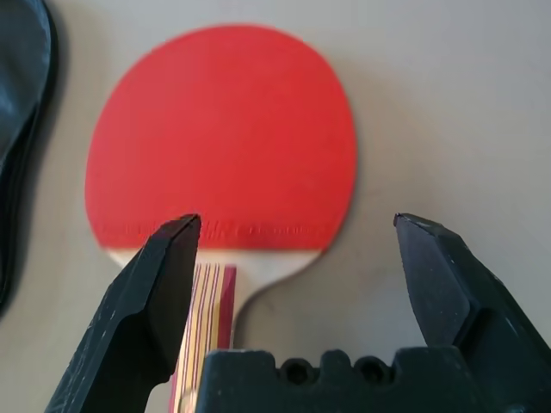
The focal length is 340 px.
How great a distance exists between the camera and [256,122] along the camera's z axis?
186 mm

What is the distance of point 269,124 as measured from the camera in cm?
18.5

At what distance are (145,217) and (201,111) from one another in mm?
68

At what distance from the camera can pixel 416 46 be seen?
213 millimetres

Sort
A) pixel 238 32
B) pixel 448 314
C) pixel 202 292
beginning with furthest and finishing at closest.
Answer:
pixel 238 32, pixel 202 292, pixel 448 314

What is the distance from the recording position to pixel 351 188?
0.542 feet

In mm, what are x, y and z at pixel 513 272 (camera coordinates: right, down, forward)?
(113, 30, 156)

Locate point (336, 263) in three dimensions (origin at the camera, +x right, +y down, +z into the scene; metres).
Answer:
(0.032, 0.028, 0.168)

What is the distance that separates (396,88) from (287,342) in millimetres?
158

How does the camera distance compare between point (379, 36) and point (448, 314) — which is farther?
point (379, 36)

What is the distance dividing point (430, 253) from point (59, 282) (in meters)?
0.182

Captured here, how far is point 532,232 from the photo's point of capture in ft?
0.530

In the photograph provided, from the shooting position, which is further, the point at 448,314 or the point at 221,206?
the point at 221,206

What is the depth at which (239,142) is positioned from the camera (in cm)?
18.3

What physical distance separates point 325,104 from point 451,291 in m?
0.127

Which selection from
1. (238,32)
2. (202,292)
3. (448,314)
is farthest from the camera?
(238,32)

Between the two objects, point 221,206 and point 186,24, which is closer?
point 221,206

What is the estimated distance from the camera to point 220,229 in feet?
0.543

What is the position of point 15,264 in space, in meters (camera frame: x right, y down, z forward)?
(-0.143, 0.032, 0.186)

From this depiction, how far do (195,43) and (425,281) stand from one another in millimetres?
193

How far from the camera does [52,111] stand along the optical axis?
0.742ft

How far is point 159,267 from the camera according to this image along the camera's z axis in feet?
0.272

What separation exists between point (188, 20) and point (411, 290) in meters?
0.239
